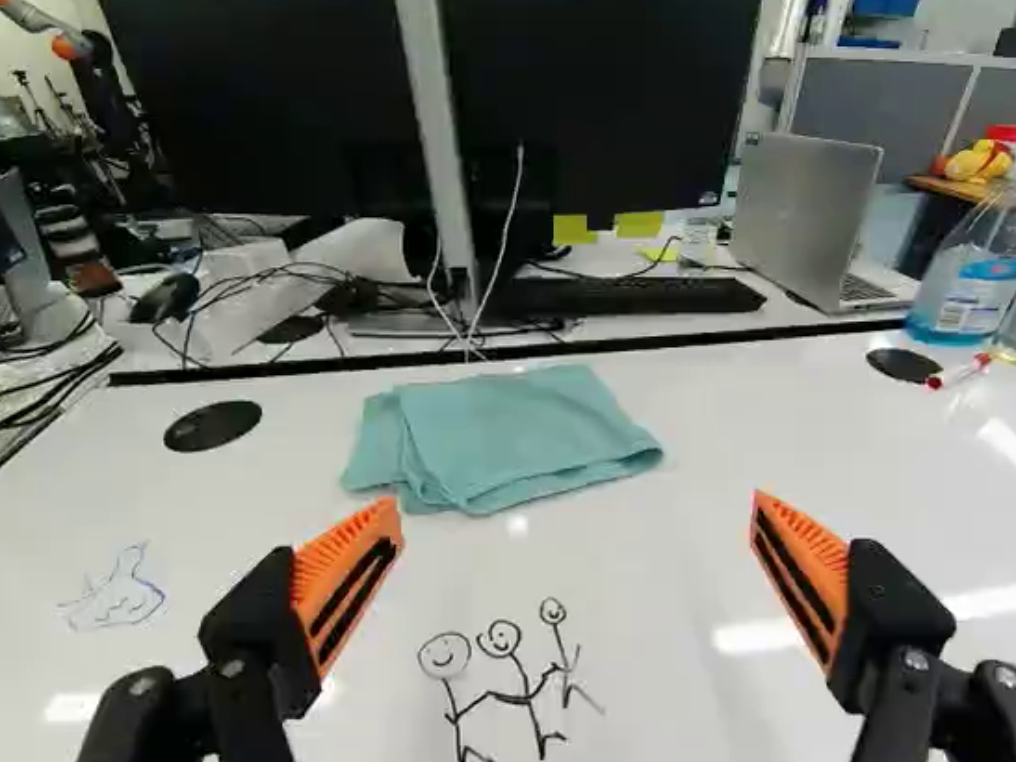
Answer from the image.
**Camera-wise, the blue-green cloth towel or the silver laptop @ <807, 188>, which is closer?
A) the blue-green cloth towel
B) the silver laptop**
A

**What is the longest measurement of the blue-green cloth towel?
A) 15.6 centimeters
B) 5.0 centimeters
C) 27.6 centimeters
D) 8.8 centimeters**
C

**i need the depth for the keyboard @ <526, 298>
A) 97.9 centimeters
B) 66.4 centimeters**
B

